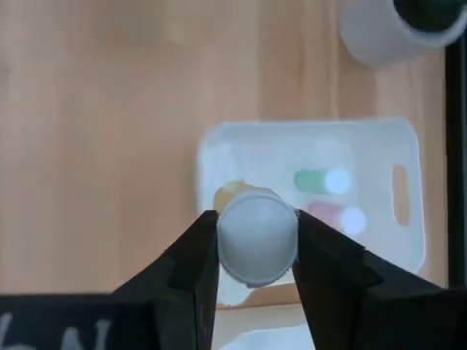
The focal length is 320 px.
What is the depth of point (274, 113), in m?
0.329
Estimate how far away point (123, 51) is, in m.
0.295
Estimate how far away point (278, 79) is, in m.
0.331
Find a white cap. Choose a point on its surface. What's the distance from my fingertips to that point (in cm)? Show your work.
Where the fingertips would meet: at (251, 226), depth ≈ 10.9 cm
White cap: at (258, 220), depth ≈ 9.4 cm
Ahead = object depth - fingertip depth = 9.4 - 10.9 = -1.5 cm
Right of the fingertips ≈ 0.1 cm
Down from the fingertips ≈ -0.5 cm
Total distance = √(ahead² + right² + down²) = √((-1.5)² + 0.1² + (-0.5)²) = 1.6 cm
